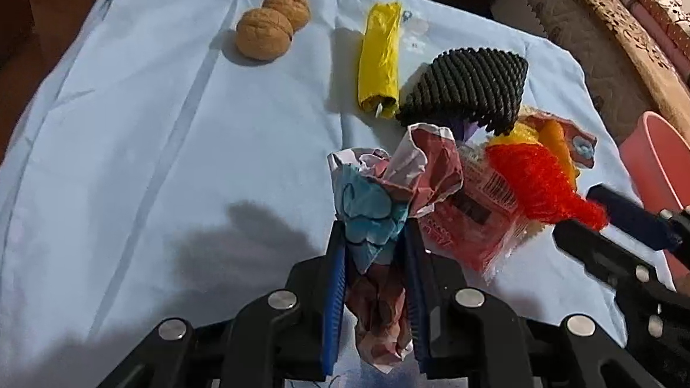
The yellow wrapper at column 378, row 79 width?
2.5 cm or so.
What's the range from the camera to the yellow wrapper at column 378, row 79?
Roughly 22.7 cm.
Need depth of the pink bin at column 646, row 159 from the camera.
It's about 31.5 cm away.
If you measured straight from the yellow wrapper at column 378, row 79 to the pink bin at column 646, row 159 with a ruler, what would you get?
Roughly 30.9 cm.
